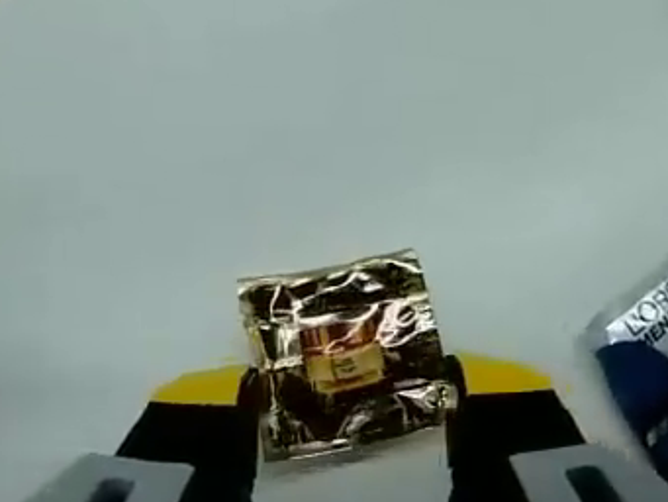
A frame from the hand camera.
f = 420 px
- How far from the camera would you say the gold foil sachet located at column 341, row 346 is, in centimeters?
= 12.6
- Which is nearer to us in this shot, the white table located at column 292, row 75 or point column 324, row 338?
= point column 324, row 338
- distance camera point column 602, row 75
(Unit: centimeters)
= 23.4
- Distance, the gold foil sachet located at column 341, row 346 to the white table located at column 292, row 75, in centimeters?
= 16.9
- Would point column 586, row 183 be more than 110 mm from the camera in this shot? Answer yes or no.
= Yes.
